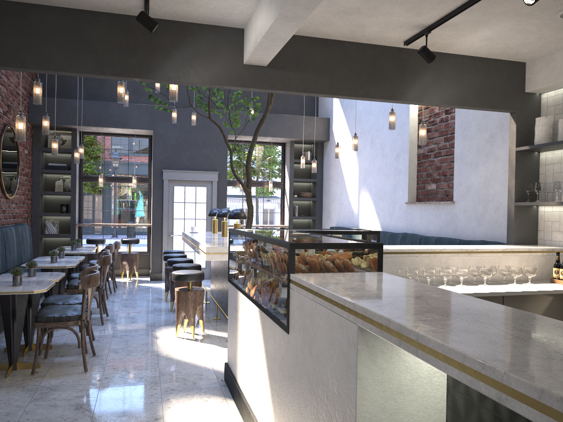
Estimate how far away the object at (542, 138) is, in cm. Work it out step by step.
Edge pixels: (534, 140), (552, 138)
Physical size ≈ 17.4 cm
Size in the image = √((552 − 534)² + (140 − 138)²) = 18 px
Focal length ≈ 490 px
Depth = focal length × physical size ÷ size in the image = 490 × 17.4 ÷ 18 = 473.7 cm
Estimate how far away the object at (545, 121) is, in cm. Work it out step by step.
Edge pixels: (535, 122), (553, 119)
Physical size ≈ 17.6 cm
Size in the image = √((553 − 535)² + (122 − 119)²) = 18 px
Depth = focal length × physical size ÷ size in the image = 490 × 17.6 ÷ 18 = 479.1 cm
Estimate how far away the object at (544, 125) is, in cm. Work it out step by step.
Edge pixels: (535, 125), (552, 124)
Physical size ≈ 17.0 cm
Size in the image = √((552 − 535)² + (125 − 124)²) = 17 px
Depth = focal length × physical size ÷ size in the image = 490 × 17.0 ÷ 17 = 490.0 cm
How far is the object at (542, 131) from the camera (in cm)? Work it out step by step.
Edge pixels: (535, 130), (552, 130)
Physical size ≈ 16.6 cm
Size in the image = 552 − 535 = 17 px
Depth = focal length × physical size ÷ size in the image = 490 × 16.6 ÷ 17 = 478.5 cm
